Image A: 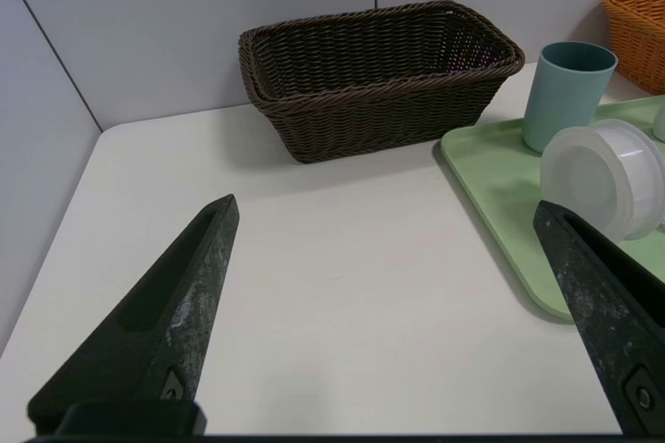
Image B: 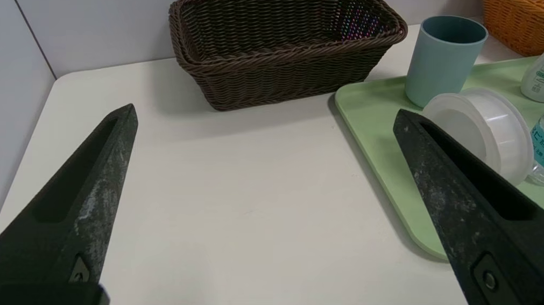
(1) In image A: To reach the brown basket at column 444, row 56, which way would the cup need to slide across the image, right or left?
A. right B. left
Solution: B. left
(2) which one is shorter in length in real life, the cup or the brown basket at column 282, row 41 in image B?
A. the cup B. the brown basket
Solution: A. the cup
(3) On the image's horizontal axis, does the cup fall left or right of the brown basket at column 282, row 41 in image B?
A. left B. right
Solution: B. right
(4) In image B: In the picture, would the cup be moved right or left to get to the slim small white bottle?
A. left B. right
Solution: B. right
